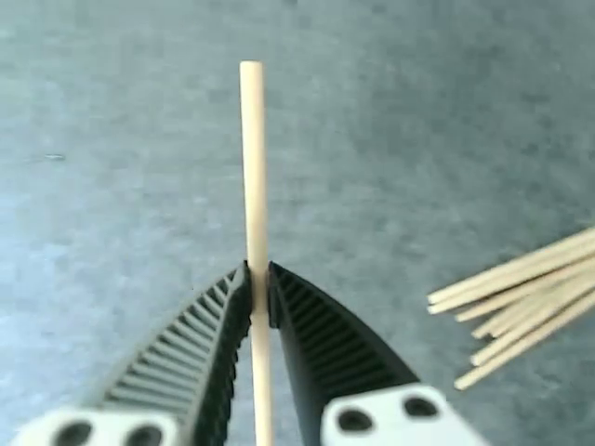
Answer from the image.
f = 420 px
### I need to know: is the grey tabletop @ (112, 139) over 10 centimeters from the camera?
yep

### I'd like the distance from the camera to the spot at pixel (53, 89). Use centimetres.
Measured from the camera, the spot at pixel (53, 89) is 23.9 centimeters away.

### Measure the straight-line distance from the grey tabletop @ (112, 139) to the spot at pixel (466, 276). Use centimetres.
The vector from the grey tabletop @ (112, 139) to the spot at pixel (466, 276) has a length of 20.8 centimeters.

### Estimate how far from the lens the spot at pixel (466, 276) is. Use centimetres.
The distance between the camera and the spot at pixel (466, 276) comes out to 22.1 centimeters.

### Estimate the distance that separates the spot at pixel (157, 403) and the spot at pixel (36, 287). Use centimetres.
The segment joining the spot at pixel (157, 403) and the spot at pixel (36, 287) has a length of 22.2 centimeters.

